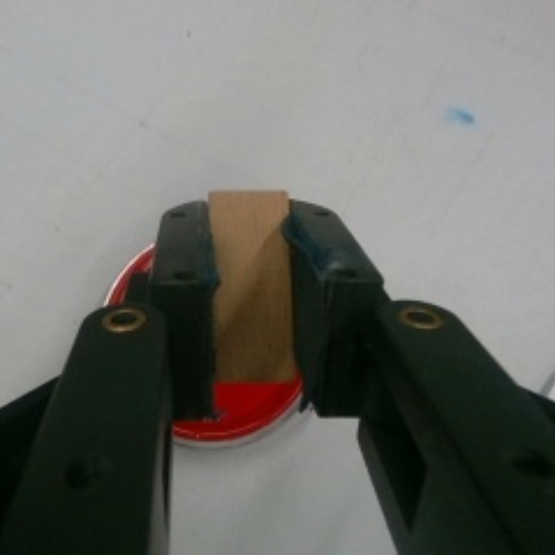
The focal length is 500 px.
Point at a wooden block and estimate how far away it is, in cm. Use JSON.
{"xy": [250, 301], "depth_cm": 10.1}
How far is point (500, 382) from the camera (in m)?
0.064
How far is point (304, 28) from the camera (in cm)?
23.5
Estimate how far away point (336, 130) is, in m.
0.216
